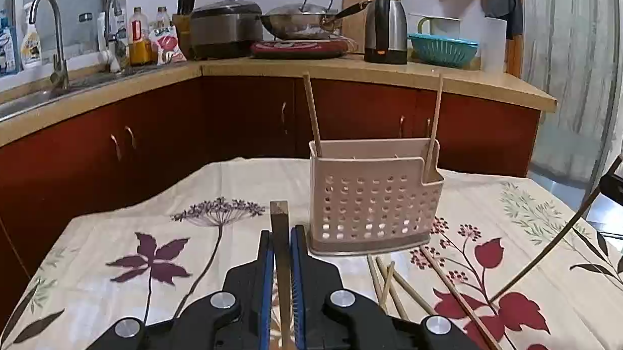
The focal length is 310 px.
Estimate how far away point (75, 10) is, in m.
1.14
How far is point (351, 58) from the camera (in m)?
1.04
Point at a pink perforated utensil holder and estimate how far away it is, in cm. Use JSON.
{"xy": [374, 199], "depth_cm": 37.7}
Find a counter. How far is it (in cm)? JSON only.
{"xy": [379, 71], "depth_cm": 78.1}
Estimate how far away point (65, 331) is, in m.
0.27
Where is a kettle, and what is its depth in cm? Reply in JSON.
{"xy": [387, 36], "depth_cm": 87.2}
